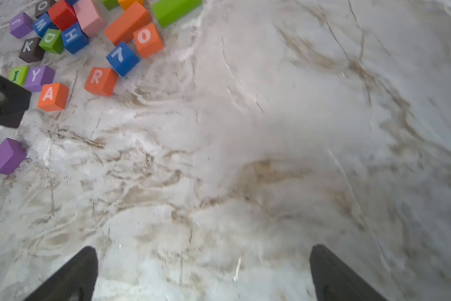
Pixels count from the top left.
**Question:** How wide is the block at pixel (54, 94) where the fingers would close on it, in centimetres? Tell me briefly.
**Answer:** About 3.2 centimetres.

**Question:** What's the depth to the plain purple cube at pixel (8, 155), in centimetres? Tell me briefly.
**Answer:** Roughly 26.1 centimetres from the viewpoint.

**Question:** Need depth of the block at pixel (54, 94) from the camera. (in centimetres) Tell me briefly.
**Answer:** Looks like 27.4 centimetres.

